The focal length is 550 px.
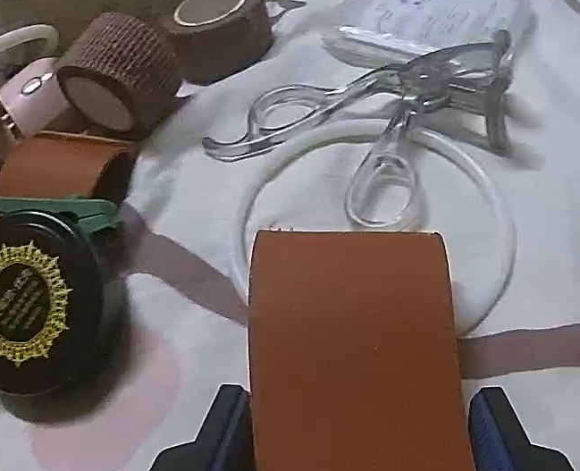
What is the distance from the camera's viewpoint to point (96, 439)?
0.414ft

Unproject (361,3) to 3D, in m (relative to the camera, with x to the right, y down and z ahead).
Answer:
(0.028, -0.099, 0.218)

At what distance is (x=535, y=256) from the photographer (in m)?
0.14

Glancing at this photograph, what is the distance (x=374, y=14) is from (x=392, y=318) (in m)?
0.15

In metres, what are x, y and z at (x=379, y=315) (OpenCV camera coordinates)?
(0.019, 0.017, 0.114)

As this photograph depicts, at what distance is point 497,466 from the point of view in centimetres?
8.7

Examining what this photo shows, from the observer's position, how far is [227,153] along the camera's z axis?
0.18 metres

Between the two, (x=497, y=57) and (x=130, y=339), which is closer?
(x=130, y=339)

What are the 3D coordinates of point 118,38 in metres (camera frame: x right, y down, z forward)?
(-0.057, -0.064, 0.167)

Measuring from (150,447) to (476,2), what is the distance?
0.20 m

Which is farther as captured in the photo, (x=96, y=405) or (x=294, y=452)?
(x=96, y=405)

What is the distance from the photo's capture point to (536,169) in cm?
15.6

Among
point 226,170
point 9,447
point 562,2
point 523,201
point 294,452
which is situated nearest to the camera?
point 294,452

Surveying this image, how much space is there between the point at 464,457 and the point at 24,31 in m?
0.19

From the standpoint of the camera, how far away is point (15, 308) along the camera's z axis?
0.419 ft

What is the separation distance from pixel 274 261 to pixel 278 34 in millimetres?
124

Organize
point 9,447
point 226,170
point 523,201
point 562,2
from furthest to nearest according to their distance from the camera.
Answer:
point 562,2, point 226,170, point 523,201, point 9,447

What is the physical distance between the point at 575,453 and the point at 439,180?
0.09 m

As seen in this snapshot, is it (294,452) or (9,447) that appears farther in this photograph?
(9,447)

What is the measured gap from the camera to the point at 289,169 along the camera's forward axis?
170mm

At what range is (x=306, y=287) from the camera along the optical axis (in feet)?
0.39

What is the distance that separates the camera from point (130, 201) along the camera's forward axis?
0.557ft

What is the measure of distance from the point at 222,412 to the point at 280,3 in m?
0.18
